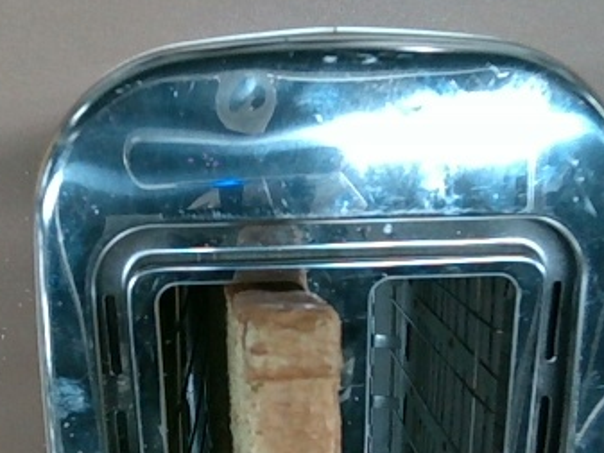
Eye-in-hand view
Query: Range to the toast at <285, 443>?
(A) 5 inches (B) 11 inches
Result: A
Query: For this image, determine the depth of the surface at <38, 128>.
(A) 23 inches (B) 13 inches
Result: B
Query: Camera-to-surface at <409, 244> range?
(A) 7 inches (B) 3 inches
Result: A
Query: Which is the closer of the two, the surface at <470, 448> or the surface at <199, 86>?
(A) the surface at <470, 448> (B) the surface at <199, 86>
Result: B
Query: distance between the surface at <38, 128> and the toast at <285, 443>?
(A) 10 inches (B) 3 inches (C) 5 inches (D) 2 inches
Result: A
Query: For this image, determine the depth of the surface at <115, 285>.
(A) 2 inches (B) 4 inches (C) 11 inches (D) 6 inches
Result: D
